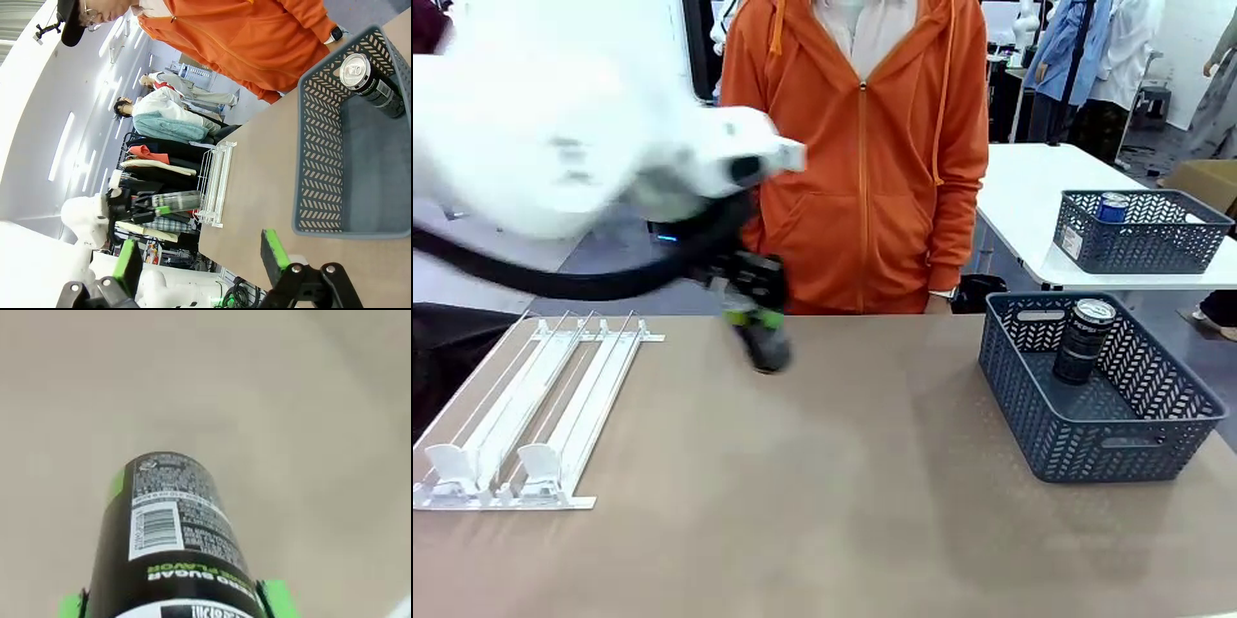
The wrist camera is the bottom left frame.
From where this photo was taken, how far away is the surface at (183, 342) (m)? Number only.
0.429
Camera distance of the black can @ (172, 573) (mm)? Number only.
121
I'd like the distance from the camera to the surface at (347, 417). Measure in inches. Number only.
17.3
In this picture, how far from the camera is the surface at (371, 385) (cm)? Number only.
44.3
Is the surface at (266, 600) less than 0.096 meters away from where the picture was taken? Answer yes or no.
No
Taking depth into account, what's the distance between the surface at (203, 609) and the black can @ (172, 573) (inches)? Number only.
0.6
